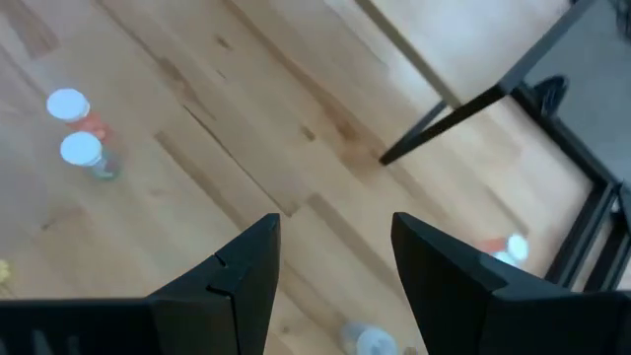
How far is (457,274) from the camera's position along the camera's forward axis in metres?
0.068

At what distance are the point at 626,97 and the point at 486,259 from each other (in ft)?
2.244

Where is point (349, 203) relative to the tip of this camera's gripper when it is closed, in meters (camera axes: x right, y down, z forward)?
(0.029, 0.013, 0.246)

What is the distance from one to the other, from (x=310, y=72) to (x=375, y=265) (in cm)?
23.5

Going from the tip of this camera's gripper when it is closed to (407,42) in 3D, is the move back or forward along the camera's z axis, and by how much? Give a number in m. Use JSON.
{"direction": "forward", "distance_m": 0.137}

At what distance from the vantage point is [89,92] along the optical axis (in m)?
0.313

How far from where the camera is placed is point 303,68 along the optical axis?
0.384 m

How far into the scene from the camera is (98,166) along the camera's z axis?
281mm

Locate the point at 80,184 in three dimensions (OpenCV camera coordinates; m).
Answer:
(-0.214, 0.009, 0.291)

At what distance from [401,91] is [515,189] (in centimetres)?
19.9

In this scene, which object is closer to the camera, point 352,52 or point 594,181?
point 352,52

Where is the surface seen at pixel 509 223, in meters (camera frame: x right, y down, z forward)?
(0.248, 0.062, 0.405)

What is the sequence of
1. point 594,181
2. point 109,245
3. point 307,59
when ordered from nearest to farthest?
point 109,245, point 307,59, point 594,181

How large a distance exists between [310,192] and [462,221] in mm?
193

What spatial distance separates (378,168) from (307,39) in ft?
0.590

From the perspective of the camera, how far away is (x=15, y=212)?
0.273m

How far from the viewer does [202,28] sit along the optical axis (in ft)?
1.187

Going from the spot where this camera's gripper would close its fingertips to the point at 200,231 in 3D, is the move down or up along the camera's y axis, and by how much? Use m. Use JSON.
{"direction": "down", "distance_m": 0.036}

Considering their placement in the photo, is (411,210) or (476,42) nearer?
(476,42)

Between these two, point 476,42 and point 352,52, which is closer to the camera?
point 476,42

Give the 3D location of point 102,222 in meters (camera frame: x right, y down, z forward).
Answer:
(-0.192, 0.043, 0.288)

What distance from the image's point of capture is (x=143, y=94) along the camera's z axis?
32.7 centimetres

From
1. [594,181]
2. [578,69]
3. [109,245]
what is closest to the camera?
[109,245]

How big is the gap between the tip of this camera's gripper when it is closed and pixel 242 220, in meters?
0.229

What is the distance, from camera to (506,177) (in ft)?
1.389

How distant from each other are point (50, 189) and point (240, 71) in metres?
0.214

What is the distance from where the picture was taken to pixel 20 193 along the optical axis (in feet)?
0.909
